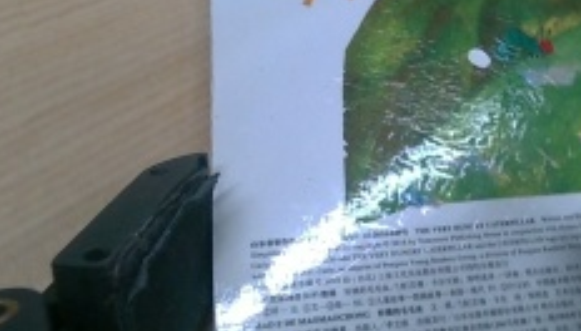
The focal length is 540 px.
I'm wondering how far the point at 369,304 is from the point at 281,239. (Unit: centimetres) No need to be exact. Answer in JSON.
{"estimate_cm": 2}
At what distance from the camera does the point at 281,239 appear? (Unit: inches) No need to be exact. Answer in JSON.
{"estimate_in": 4}
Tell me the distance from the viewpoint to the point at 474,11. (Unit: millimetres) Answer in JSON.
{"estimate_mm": 119}
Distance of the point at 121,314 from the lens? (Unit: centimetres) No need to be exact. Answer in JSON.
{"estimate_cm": 6}
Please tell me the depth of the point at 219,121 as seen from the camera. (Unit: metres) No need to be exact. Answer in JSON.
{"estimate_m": 0.10}
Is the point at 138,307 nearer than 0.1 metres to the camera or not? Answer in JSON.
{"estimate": true}
